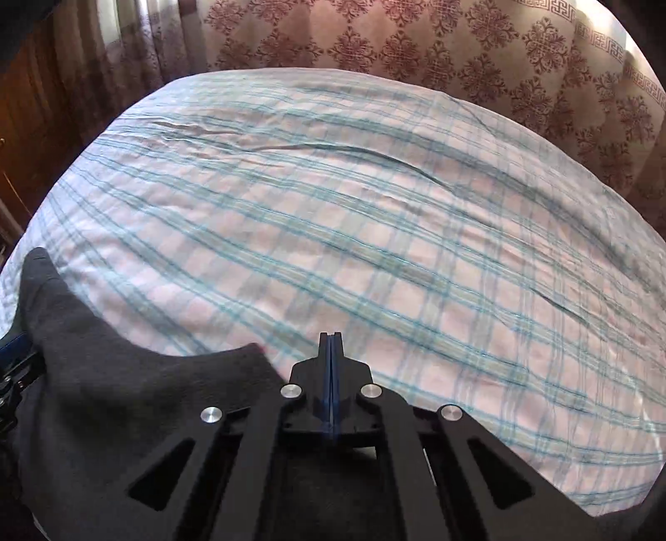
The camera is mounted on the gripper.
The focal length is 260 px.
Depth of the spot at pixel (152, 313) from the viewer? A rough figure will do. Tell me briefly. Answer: Estimated at 13 cm.
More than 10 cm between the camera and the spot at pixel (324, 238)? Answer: Yes.
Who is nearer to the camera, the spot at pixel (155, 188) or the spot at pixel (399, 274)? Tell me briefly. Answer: That's the spot at pixel (399, 274).
